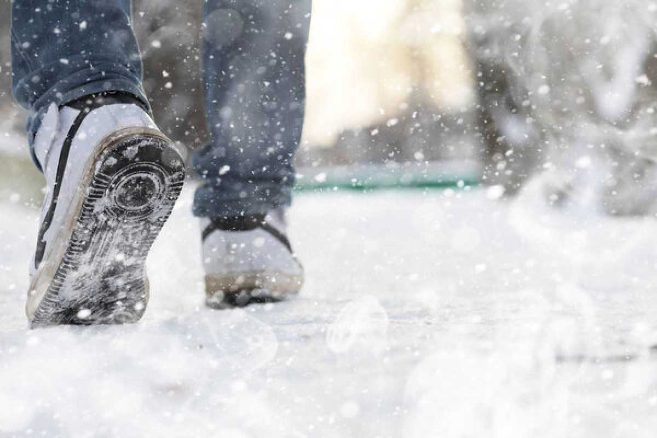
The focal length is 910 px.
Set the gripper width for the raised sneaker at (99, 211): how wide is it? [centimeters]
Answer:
11cm, roughly.
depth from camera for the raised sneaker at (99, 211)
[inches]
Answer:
About 32in.
